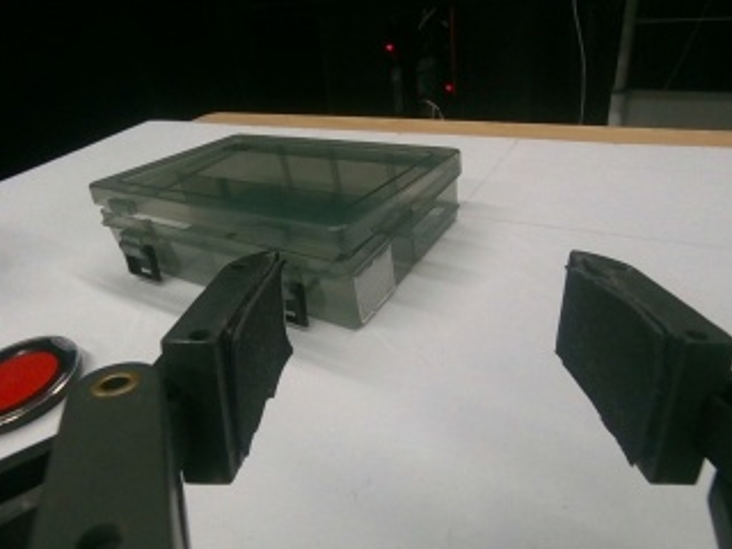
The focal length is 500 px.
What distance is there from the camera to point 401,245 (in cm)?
26.4

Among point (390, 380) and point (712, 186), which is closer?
point (390, 380)

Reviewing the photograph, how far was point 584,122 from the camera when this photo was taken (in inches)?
62.50

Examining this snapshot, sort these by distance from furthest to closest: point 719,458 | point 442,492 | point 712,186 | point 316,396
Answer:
point 712,186
point 316,396
point 442,492
point 719,458

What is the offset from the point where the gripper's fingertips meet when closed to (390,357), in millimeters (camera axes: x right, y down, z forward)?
(-2, 30, 116)

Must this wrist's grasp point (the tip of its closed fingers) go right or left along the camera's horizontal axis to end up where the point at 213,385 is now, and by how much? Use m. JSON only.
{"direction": "left", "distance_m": 0.035}

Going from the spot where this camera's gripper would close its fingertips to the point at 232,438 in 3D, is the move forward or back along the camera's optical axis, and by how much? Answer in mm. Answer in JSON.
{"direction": "back", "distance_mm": 35}

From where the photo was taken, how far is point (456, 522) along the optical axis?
0.159 metres

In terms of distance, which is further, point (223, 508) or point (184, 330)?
point (223, 508)

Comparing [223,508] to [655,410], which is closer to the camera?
[655,410]

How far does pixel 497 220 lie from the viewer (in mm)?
319

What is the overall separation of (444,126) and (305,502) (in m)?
0.459

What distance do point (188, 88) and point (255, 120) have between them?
2.826ft

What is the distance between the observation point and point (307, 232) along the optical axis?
0.222 m

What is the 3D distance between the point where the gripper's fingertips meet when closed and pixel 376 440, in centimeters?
9.6

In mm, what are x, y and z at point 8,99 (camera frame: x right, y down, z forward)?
(-762, -373, 1077)

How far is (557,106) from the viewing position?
160.8 centimetres

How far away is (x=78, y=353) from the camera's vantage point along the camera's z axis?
25.6 cm

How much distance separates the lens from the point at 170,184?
1.134 feet

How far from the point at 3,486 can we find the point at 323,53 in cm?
175.3

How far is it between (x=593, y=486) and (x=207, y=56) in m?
1.535

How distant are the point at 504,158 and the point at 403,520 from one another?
0.313 m

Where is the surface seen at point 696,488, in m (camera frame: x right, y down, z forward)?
(0.107, 0.069, 0.155)

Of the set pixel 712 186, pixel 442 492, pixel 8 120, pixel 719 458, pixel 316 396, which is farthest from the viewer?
pixel 8 120

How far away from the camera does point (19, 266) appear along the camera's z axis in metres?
0.366

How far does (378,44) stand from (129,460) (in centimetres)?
176.2

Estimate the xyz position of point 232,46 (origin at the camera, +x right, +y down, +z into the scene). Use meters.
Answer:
(-0.393, -0.672, 1.476)
